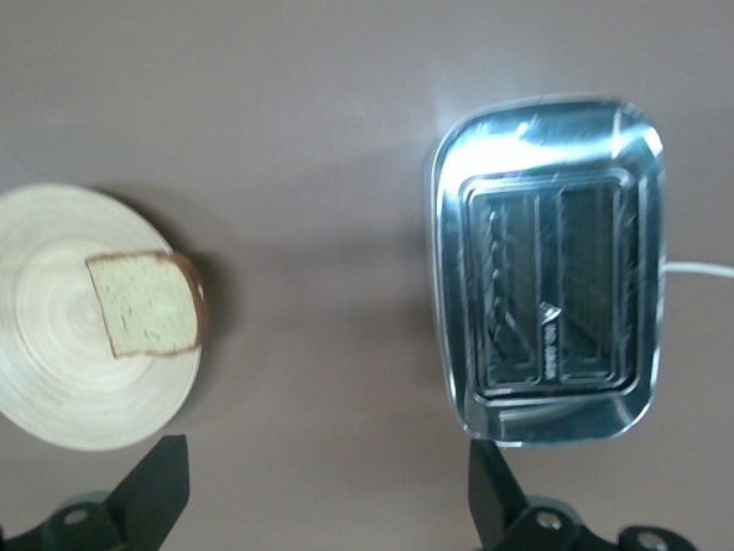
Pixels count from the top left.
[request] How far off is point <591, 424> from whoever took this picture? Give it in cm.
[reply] 35.2 cm
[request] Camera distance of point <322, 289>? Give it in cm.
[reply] 53.9 cm
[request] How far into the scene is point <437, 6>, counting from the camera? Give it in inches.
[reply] 18.5 in
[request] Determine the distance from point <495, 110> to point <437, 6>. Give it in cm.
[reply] 21.4 cm
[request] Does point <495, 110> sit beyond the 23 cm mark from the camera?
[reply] yes
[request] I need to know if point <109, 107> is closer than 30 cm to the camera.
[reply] no
